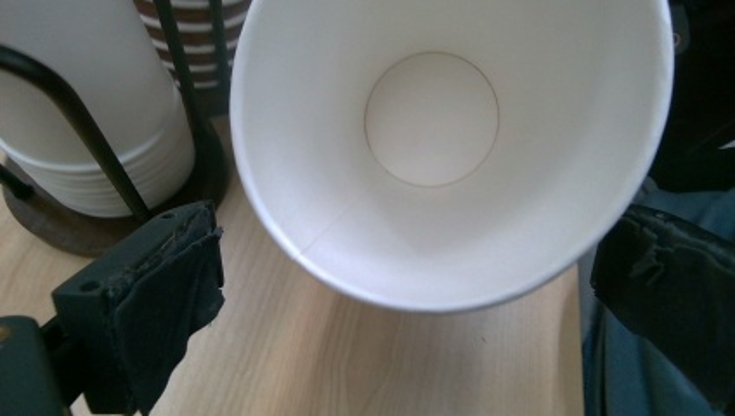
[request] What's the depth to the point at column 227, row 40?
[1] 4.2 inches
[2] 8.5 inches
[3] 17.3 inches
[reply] 2
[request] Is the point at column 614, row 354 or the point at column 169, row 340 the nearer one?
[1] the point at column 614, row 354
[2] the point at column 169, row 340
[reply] 2
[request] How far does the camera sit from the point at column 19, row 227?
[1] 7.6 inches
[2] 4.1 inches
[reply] 1
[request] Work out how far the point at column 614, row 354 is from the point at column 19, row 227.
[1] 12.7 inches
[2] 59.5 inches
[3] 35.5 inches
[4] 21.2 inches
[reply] 1
